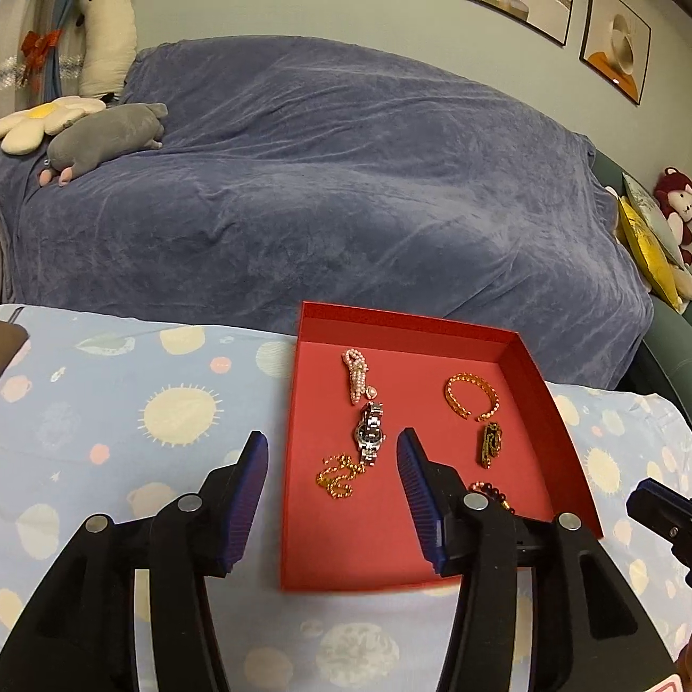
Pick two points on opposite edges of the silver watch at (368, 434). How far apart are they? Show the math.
True span ≈ 4.9 cm
Edges: (360, 460), (380, 403)
Span in the image = √((380 − 360)² + (460 − 403)²) = 60 px
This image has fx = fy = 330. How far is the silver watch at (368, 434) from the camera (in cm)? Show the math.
Distance from the camera = focal length × true span ÷ span in the image = 330 × 4.9 ÷ 60 = 27.0 cm
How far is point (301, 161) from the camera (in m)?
0.833
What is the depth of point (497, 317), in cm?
74.8
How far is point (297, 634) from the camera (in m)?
0.148
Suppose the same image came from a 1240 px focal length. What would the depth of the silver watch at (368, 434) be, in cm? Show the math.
Distance from the camera = focal length × true span ÷ span in the image = 1240 × 4.9 ÷ 60 = 101.3 cm
